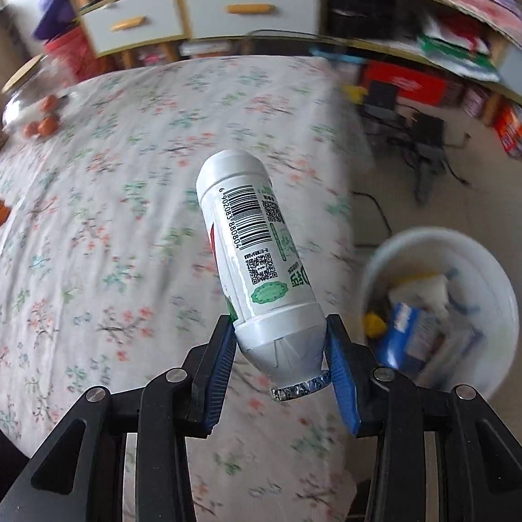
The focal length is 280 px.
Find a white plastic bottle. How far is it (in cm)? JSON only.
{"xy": [254, 250], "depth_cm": 10.7}
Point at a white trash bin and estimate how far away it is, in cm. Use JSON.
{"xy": [501, 296], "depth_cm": 23.1}
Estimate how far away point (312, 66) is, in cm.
34.0
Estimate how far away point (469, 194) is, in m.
0.641
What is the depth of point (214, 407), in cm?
7.3
